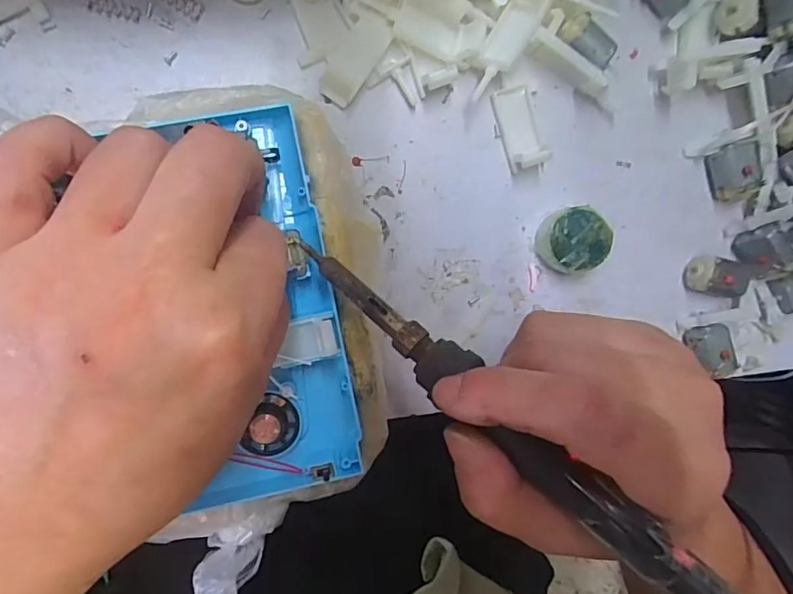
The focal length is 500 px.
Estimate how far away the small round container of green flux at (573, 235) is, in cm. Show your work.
Edge pixels: (534, 239), (613, 239)
Real size ≈ 4.1 cm
Size in pixels = 613 − 534 = 79 px
Depth = focal length × real size ÷ size in pixels = 500 × 4.1 ÷ 79 = 25.9 cm
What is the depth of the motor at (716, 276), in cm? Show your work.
Edge pixels: (683, 270), (749, 283)
Real size ≈ 3.5 cm
Size in pixels = √((749 − 683)² + (283 − 270)²) = 67 px
Depth = focal length × real size ÷ size in pixels = 500 × 3.5 ÷ 67 = 26.1 cm
